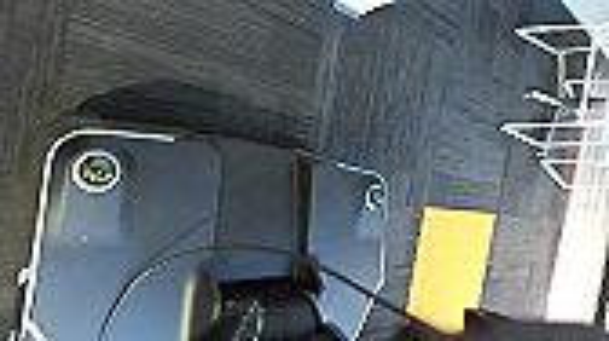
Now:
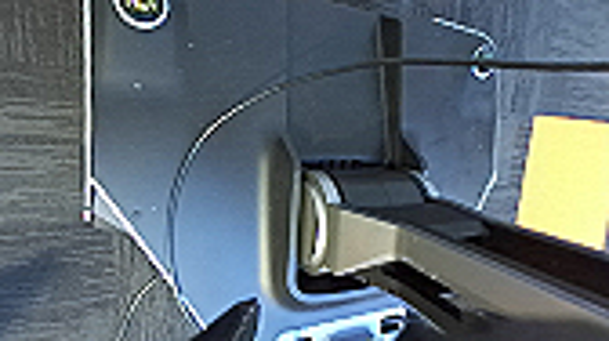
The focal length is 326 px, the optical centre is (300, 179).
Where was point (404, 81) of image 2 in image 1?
[312, 214]
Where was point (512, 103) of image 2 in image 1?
[407, 199]
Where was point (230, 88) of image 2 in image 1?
[166, 234]
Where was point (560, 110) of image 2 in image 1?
[444, 201]
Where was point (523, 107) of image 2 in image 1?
[416, 200]
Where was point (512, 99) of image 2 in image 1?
[407, 196]
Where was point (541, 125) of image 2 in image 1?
[430, 214]
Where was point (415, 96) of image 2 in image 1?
[320, 225]
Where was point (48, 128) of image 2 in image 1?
out of view
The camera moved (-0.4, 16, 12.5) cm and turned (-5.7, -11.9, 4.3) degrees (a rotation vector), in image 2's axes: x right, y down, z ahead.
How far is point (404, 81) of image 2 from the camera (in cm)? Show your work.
Match in image 1: (312, 214)
Lens distortion: small
Corrected for the turn = (312, 214) rotated by (5.7, 11.9, -4.3) degrees = (383, 178)
Shift in y = 178 - 81 = 97 px
Pixels from centre = 178 - 179 = -1 px
Depth = (focal length · move down - pixels from centre · move ahead) / shift = (326 · 16 - (-1) · 12.5) / 97 = (5216 - (-12.5)) / 97 = 5228.5 / 97 = 53.9 cm
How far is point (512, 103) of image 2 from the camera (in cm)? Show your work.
Match in image 1: (407, 199)
Lens distortion: small
Corrected for the turn = (407, 199) rotated by (5.7, 11.9, -4.3) degrees = (489, 155)
Shift in y = 155 - 103 = 52 px
Pixels from centre = 155 - 179 = -24 px
Depth = (focal length · move down - pixels from centre · move ahead) / shift = (326 · 16 - (-24) · 12.5) / 52 = (5216 - (-300)) / 52 = 5516 / 52 = 106.1 cm
